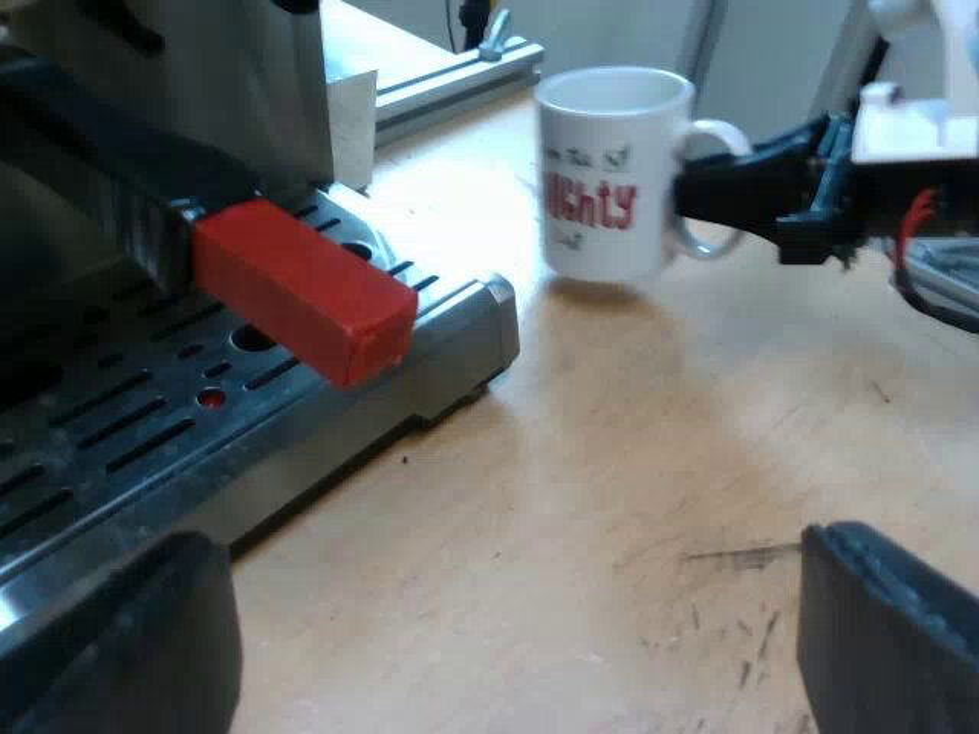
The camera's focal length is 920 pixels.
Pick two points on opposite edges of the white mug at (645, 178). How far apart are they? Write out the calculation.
Actual size: about 11.7 cm
Edges: (640, 67), (650, 275)
Size in the image = sqrt((650 - 640)^2 + (275 - 67)^2) = 208 px
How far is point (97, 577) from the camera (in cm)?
29.0
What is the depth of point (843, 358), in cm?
53.4
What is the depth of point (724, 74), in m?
1.398
